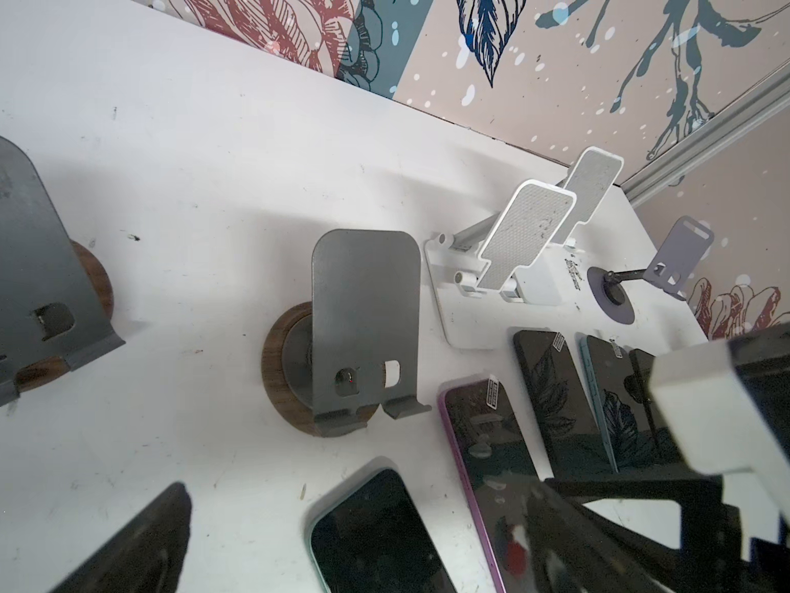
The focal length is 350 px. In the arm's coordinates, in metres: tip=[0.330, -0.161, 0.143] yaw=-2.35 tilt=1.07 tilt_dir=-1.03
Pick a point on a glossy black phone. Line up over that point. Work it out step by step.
Glossy black phone: at (375, 553)
Spot straight below the gripper: (254, 513)
Error right in the image ~ 0.072 m
Error up in the image ~ -0.019 m
Image right, in the arm's axes = (cos(yaw), sin(yaw)) = (cos(-2.35), sin(-2.35)) = (-0.703, -0.711)
Image up, in the arm's axes = (-sin(yaw), cos(yaw)) = (0.711, -0.703)
Move = error right * image right + error up * image up = 0.072 * (-0.703, -0.711) + (-0.019) * (0.711, -0.703) = (-0.064, -0.038) m
New position = tip + move = (0.330, -0.161) + (-0.064, -0.038) = (0.266, -0.199) m
Distance to move = sqrt((-0.064)**2 + (-0.038)**2) = 0.074 m
Lined up before moving (within 0.02 m)? 0.074 >= 0.02, so no
